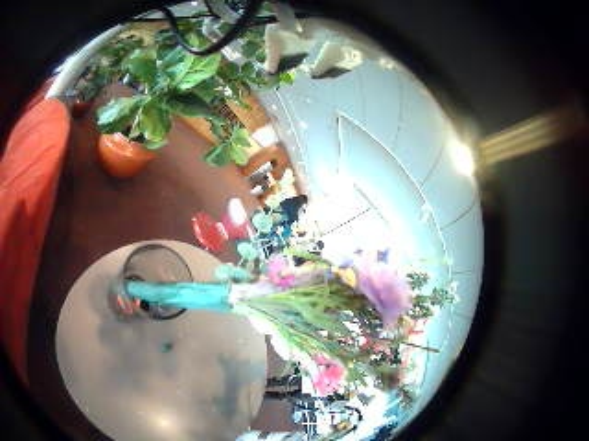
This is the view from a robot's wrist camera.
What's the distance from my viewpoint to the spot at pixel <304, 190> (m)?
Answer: Roughly 5.26 m from the viewpoint.
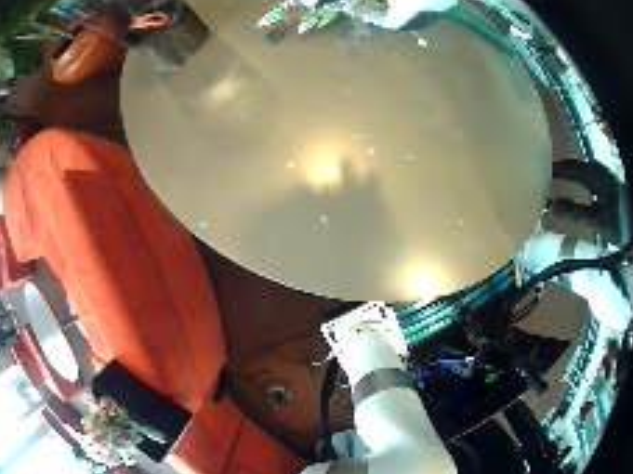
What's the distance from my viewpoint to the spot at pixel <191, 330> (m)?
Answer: Roughly 0.71 m from the viewpoint.
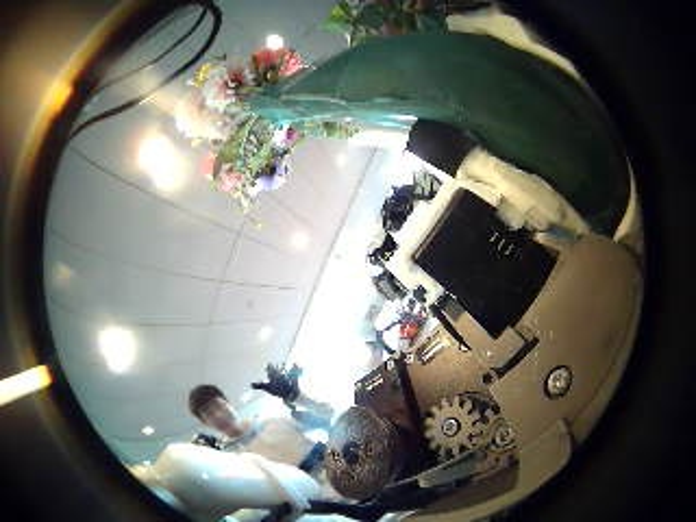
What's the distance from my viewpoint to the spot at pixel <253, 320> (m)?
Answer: Roughly 2.06 m from the viewpoint.
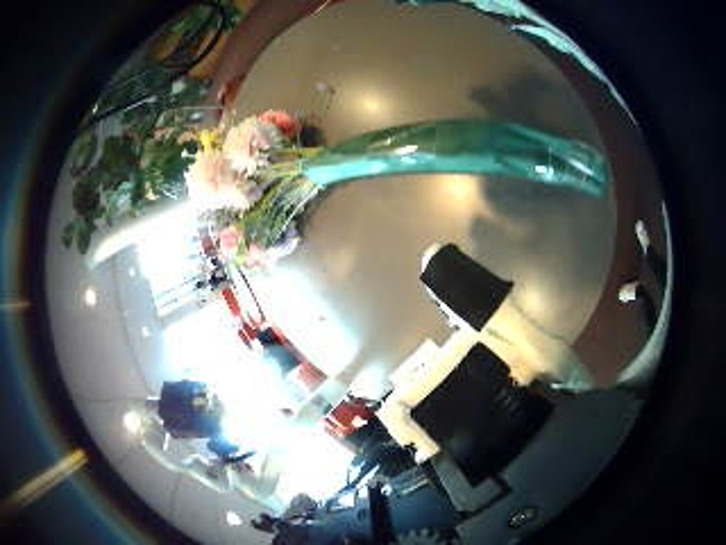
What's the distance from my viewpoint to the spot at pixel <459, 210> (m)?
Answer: Roughly 0.13 m from the viewpoint.
